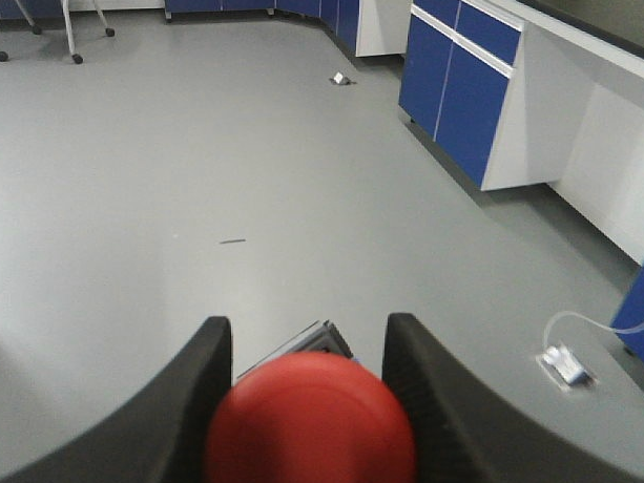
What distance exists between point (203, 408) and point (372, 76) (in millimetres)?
3087

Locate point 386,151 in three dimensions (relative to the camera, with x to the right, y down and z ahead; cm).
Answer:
(28.5, -40.1, 229.9)

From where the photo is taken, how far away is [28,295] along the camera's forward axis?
5.011 ft

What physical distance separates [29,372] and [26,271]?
41.0cm

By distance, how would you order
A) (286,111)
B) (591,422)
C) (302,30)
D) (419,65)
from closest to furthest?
(591,422), (419,65), (286,111), (302,30)

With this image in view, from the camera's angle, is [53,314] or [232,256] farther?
[232,256]

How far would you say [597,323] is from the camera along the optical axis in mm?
1523

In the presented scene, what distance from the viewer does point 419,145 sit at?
2.352m

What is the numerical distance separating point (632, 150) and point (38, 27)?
3528mm

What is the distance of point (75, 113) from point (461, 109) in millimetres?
1799

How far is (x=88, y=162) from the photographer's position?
2125 millimetres

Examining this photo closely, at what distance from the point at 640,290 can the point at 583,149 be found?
739 mm

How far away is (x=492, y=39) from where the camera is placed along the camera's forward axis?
1.713 meters

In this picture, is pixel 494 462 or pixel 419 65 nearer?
pixel 494 462

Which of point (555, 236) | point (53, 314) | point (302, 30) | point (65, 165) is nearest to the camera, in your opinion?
point (53, 314)

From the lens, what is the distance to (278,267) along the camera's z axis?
5.450ft

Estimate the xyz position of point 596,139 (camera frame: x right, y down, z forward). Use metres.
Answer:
(0.940, -0.353, 1.801)

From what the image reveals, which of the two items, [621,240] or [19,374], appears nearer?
[19,374]

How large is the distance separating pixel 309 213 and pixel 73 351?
35.26 inches

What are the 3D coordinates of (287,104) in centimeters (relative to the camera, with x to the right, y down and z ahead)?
(-17.9, -71.0, 264.8)

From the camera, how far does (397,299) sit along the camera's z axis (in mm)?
1573

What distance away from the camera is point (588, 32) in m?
1.313

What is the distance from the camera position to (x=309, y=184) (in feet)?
6.753
